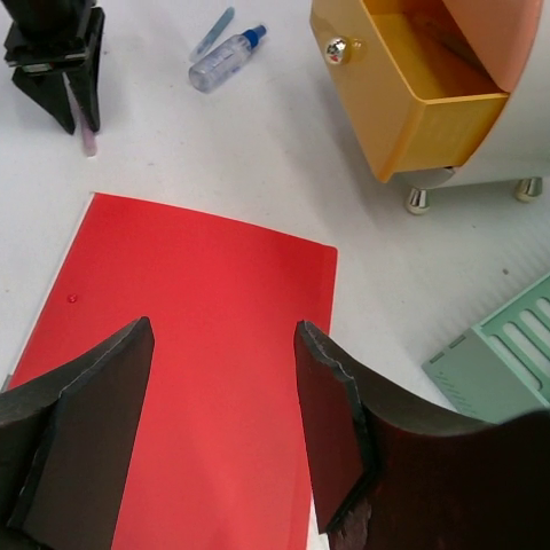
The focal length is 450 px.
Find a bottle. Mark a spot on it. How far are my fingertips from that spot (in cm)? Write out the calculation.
Where the fingertips would meet: at (223, 331), depth ≈ 14.9 cm
Bottle: at (210, 73), depth ≈ 52.5 cm
Forward = object depth - fingertip depth = 52.5 - 14.9 = 37.6 cm
Right of the fingertips ≈ -3.1 cm
Down from the fingertips ≈ -26.1 cm
Straight-line distance = sqrt(forward^2 + right^2 + down^2) = sqrt(37.6^2 + (-3.1)^2 + (-26.1)^2) = 45.9 cm
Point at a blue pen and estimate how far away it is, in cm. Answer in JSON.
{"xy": [197, 52], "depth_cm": 57.0}
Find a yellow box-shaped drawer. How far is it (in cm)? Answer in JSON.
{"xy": [414, 45], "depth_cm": 43.8}
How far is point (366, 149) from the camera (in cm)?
36.6
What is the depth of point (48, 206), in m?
0.446
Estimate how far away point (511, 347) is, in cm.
39.3
